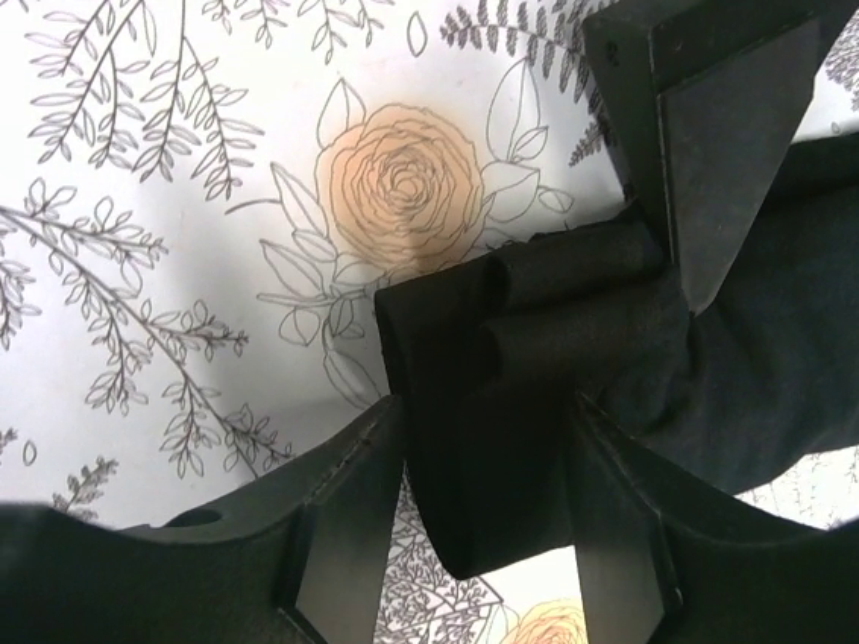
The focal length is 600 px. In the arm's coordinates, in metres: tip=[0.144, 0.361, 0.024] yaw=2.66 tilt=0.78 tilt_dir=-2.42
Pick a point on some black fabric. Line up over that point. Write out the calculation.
Black fabric: at (830, 340)
Spot straight below the gripper: (480, 408)
Offset right in the picture ≈ 0.108 m
Offset up in the picture ≈ 0.012 m
Picture right, in the arm's axes = (cos(yaw), sin(yaw)) = (cos(2.66), sin(2.66)) = (-0.886, 0.463)
Picture up, in the arm's axes = (-sin(yaw), cos(yaw)) = (-0.463, -0.886)
Move = offset right × picture right + offset up × picture up = 0.108 × (-0.886, 0.463) + 0.012 × (-0.463, -0.886) = (-0.101, 0.039) m
New position = tip + move = (0.144, 0.361) + (-0.101, 0.039) = (0.043, 0.400) m
Length of the move = √((-0.101)² + 0.039²) = 0.108 m
Lined up before the move (within 0.02 m)? 0.108 ≥ 0.02, so no
